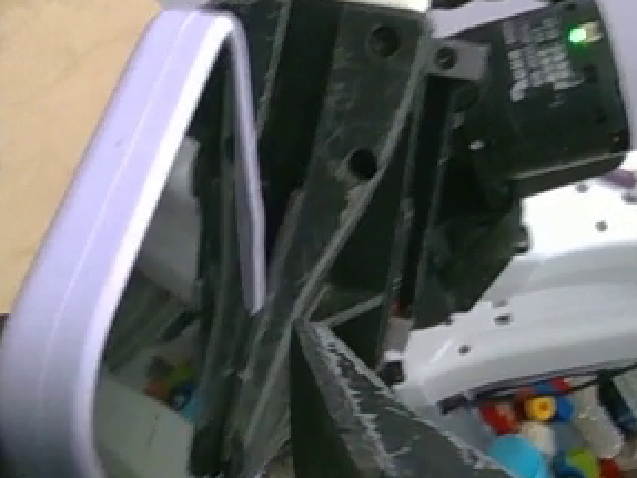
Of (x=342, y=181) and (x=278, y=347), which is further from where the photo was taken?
(x=342, y=181)

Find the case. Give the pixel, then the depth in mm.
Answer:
(109, 305), 106 mm

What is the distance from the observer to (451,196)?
361 mm

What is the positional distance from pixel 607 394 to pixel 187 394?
131.4 centimetres

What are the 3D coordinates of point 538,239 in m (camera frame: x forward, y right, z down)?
(0.407, 0.089, -0.001)

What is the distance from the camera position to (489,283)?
0.41 meters

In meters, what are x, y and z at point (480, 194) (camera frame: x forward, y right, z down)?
(0.354, 0.057, -0.017)

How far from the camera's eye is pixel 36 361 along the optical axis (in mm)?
104

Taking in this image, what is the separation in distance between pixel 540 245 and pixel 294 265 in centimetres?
21.1

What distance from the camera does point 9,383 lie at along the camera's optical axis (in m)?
0.10

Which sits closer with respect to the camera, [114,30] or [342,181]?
[342,181]

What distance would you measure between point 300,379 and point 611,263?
33.7 centimetres

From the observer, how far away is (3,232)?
543mm

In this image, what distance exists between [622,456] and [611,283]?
3.194 ft

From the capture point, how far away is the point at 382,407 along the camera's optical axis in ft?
0.35

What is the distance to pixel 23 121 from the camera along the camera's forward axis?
585 millimetres

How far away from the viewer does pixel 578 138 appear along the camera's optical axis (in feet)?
1.06
